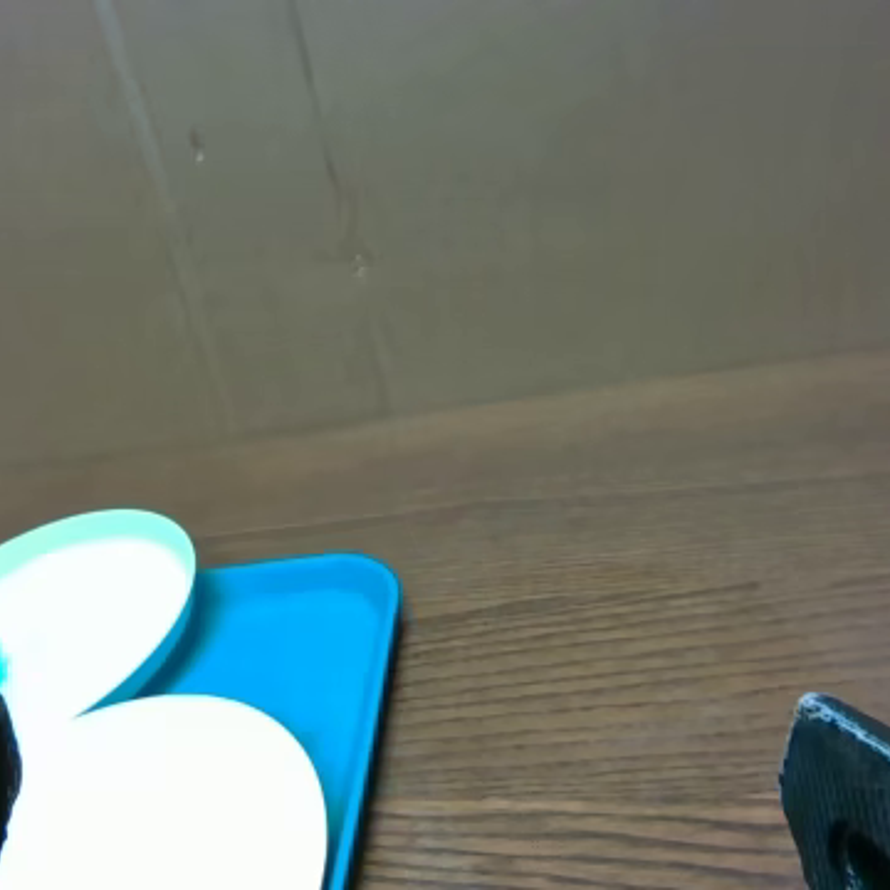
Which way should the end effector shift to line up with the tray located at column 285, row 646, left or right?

Left.

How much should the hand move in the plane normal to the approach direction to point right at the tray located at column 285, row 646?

5.9 centimeters to the left, then 19.7 centimeters down.

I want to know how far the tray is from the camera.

41.5 centimeters.

